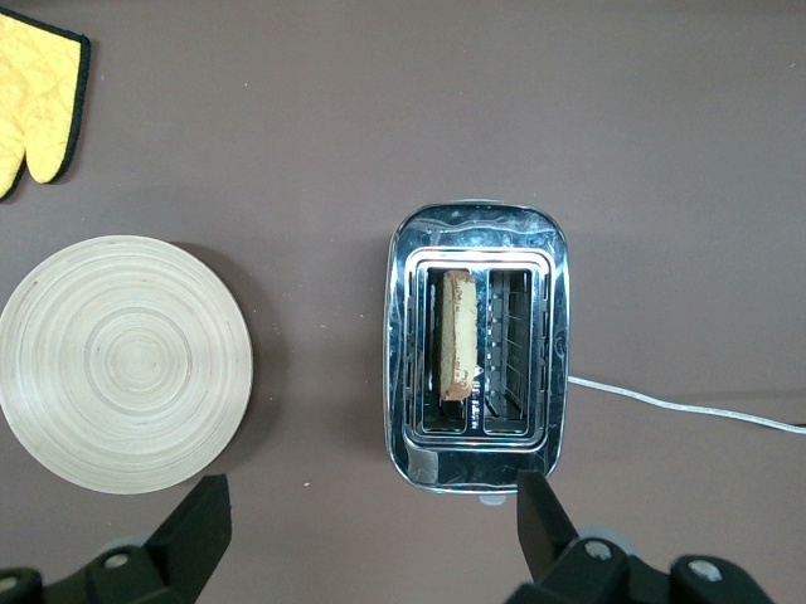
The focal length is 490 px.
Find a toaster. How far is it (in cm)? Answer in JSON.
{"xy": [432, 461], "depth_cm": 41.7}
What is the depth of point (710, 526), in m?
0.586
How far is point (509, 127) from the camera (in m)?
0.578
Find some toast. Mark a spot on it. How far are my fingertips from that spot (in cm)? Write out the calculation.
Where the fingertips would meet: at (374, 481), depth ≈ 16.4 cm
Toast: at (457, 334), depth ≈ 39.6 cm
Ahead = object depth − fingertip depth = 39.6 − 16.4 = 23.2 cm
Right of the fingertips ≈ 5.3 cm
Down from the fingertips ≈ -3.5 cm
Distance = √(ahead² + right² + down²) = √(23.2² + 5.3² + (-3.5)²) = 24.1 cm
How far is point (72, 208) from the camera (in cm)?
59.8
